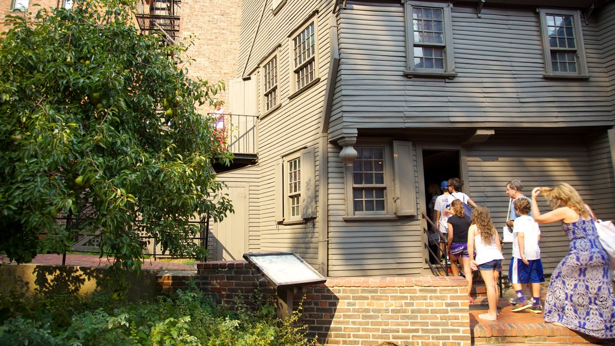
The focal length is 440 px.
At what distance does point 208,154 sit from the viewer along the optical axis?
20.5ft

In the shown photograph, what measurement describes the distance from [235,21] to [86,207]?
1445cm

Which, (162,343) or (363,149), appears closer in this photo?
(162,343)

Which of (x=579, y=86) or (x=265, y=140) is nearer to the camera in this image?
(x=579, y=86)

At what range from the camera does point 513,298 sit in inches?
301

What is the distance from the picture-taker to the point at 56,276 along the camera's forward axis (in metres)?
6.66

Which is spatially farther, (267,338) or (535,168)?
(535,168)

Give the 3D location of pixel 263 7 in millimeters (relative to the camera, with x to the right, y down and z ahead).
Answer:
(-1304, -4956, 13258)

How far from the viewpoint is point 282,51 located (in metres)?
11.8

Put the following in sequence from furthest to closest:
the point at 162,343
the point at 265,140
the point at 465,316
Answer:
1. the point at 265,140
2. the point at 465,316
3. the point at 162,343

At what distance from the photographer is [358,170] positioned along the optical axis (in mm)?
9289

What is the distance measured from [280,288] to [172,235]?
163 centimetres

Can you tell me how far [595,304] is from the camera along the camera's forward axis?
5.62 metres

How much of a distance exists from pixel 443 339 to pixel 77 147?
16.7ft

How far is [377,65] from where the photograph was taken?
358 inches

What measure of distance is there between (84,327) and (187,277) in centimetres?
224

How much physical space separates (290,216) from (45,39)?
21.6 ft

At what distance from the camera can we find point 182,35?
1892 cm

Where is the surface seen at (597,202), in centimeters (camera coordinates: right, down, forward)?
(642, 66, 979)

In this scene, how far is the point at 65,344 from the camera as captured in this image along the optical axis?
4.43 metres

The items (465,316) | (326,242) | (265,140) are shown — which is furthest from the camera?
(265,140)

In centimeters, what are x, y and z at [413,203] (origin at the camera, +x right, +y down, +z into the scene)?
(216, 63, 902)

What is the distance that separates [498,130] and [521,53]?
6.16 feet
